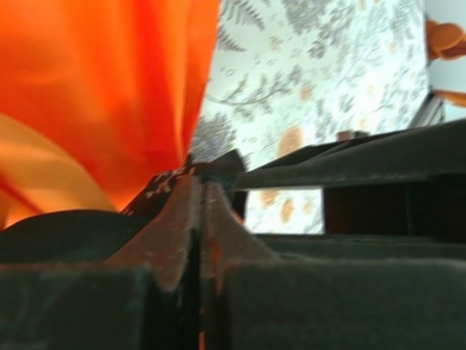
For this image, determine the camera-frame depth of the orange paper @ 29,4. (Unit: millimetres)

171 mm

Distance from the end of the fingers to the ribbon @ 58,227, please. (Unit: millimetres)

51 mm

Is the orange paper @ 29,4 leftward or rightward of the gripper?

left

